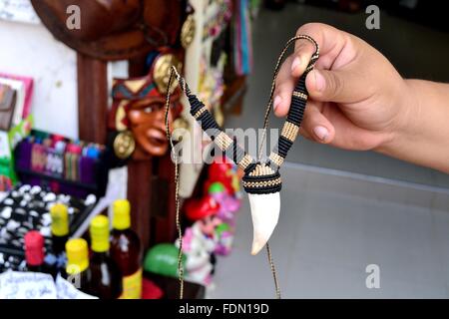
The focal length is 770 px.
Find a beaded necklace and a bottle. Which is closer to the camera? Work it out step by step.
Beaded necklace: pixel (252, 168), depth ≈ 76.4 cm
Bottle: pixel (126, 250), depth ≈ 136.8 cm
Comparison: 76.4 < 136.8
Closer to the camera: beaded necklace
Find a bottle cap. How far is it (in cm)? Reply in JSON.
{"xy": [100, 233], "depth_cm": 120.3}
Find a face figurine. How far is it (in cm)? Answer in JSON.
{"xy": [151, 126], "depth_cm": 143.6}
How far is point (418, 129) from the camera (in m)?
1.016
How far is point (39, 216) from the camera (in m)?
1.245
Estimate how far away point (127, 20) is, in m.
1.258
